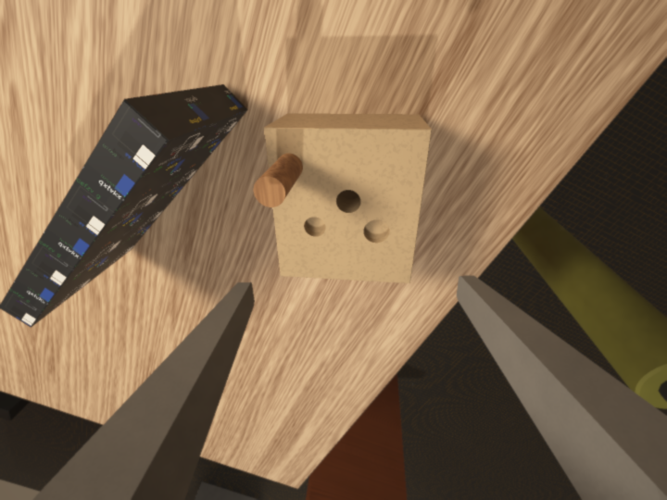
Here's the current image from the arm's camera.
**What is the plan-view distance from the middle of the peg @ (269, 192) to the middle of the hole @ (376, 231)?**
Around 3.4 inches

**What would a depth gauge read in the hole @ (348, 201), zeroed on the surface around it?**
Around 1.2 inches

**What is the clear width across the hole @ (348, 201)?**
Around 0.8 inches

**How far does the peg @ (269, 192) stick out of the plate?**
Around 2.2 inches

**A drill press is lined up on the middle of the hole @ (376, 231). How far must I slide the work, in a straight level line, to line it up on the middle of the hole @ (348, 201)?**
Around 1.4 inches

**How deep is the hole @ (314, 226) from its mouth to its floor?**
Around 0.3 inches

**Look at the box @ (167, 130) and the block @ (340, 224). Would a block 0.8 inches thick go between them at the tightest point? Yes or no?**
Yes

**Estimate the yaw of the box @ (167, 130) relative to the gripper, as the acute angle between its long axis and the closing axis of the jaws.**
Around 42°

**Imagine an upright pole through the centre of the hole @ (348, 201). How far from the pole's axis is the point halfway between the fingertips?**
Around 0.5 inches

